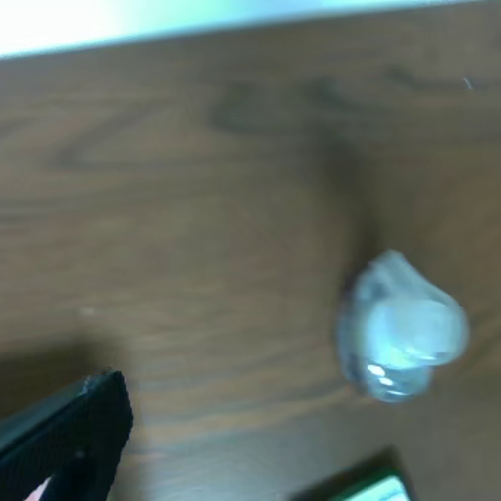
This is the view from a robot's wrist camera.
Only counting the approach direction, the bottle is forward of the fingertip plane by 120 mm.
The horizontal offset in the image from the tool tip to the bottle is 41 mm to the right.
